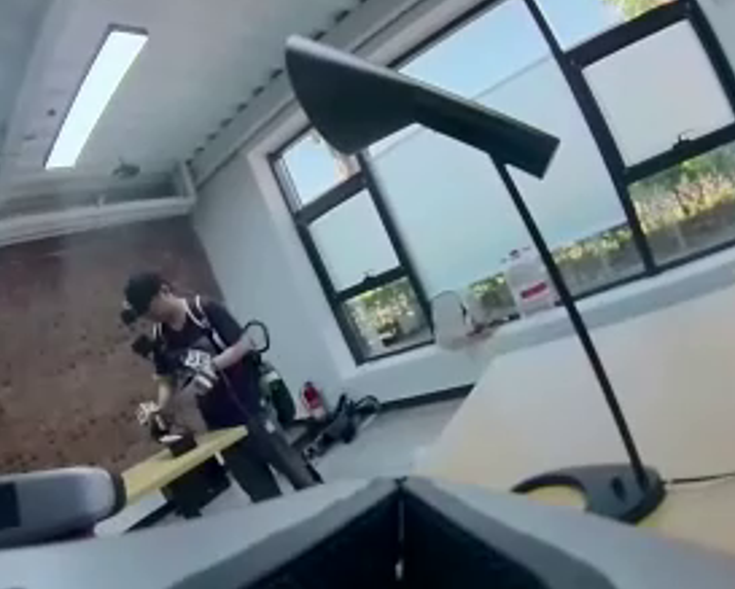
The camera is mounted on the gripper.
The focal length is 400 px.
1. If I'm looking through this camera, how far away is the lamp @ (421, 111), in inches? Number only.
14.9
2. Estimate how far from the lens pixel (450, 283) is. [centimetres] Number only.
314.9
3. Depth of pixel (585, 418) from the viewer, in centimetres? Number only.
59.5
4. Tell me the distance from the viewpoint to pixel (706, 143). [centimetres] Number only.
191.5
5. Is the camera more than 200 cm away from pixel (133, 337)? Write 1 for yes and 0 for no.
1
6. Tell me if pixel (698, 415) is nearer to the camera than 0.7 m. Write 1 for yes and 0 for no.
1
